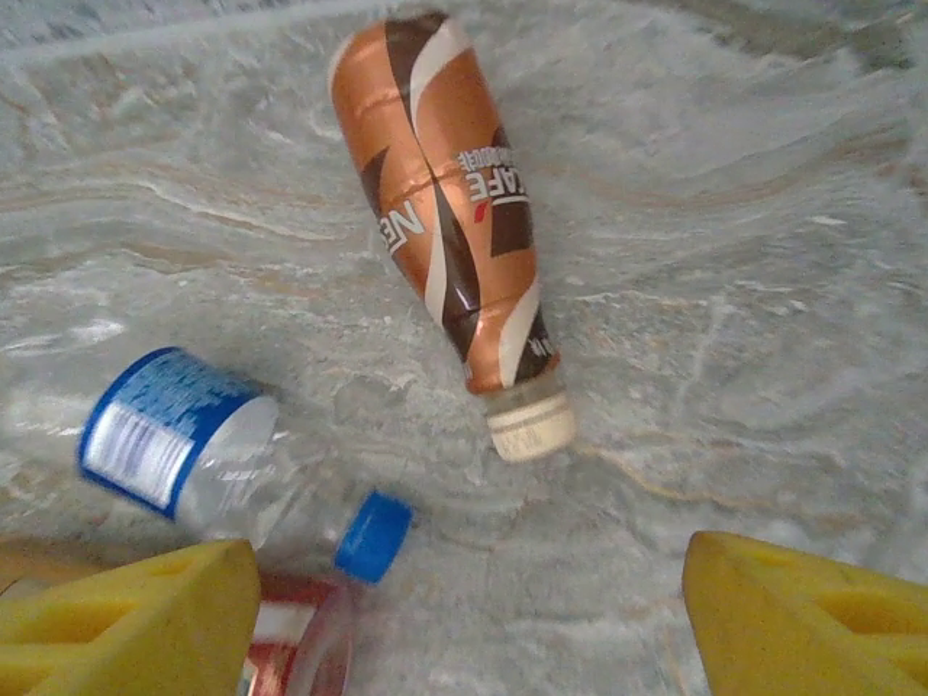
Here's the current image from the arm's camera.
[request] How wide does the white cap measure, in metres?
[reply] 0.018
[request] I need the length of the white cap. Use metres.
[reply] 0.030
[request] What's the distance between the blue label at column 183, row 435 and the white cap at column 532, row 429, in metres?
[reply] 0.118
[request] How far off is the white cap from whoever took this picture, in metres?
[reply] 0.200
